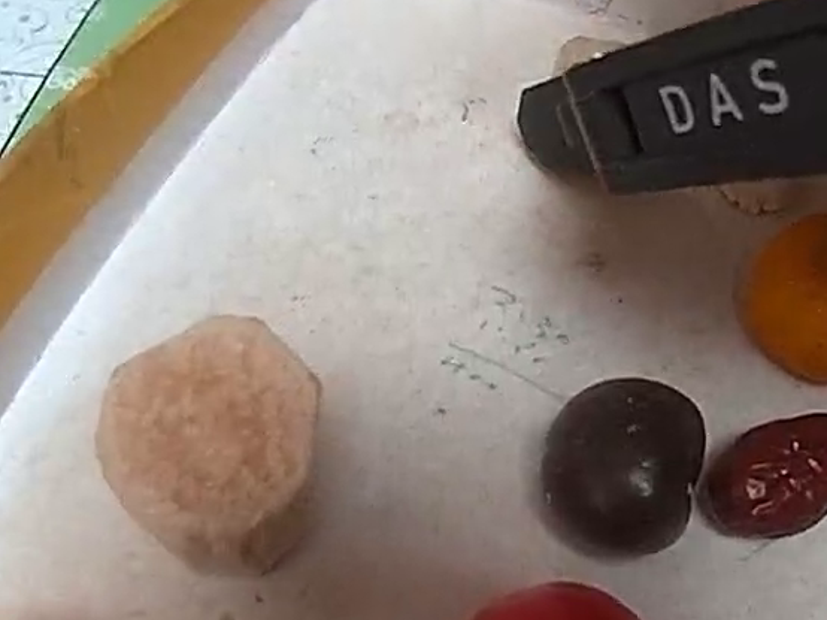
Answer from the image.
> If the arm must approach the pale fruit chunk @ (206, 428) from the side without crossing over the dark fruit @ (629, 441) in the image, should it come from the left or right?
left
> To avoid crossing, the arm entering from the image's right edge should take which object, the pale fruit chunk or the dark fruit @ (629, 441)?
the dark fruit
